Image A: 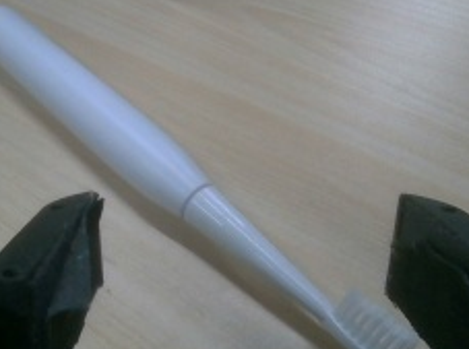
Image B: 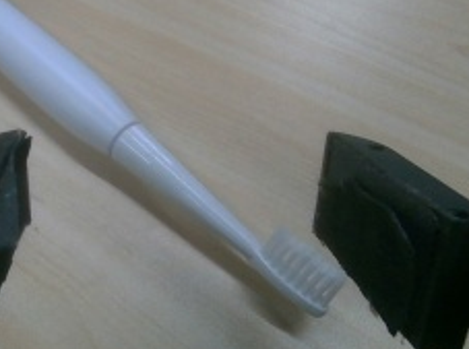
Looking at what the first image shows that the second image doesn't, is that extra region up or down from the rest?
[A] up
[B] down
A
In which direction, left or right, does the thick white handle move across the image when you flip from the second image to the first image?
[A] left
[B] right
B
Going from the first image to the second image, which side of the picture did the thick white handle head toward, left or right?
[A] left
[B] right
A
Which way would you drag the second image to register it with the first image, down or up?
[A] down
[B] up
A
